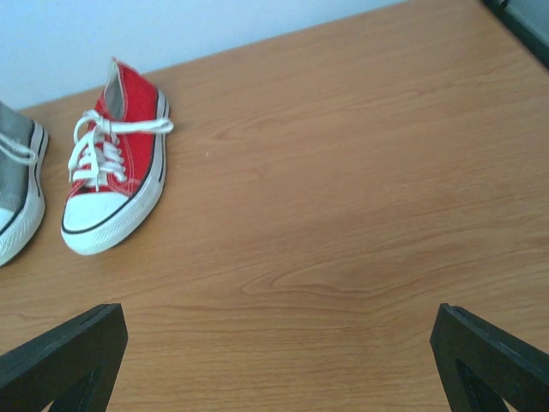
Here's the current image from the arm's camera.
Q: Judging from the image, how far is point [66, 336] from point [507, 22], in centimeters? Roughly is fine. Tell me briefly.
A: Looks like 51 centimetres.
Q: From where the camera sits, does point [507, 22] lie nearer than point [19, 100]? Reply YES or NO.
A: YES
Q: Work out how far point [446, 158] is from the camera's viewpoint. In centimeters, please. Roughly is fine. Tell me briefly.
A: Point [446, 158] sits about 30 centimetres away.
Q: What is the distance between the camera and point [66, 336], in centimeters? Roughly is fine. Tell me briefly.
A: The camera is 7 centimetres from point [66, 336].
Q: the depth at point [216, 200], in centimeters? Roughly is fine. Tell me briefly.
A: 34 centimetres.
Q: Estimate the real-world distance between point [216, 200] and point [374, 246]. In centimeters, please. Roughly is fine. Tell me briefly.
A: approx 16 centimetres
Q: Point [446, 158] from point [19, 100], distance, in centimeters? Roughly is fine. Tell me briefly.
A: They're about 65 centimetres apart.
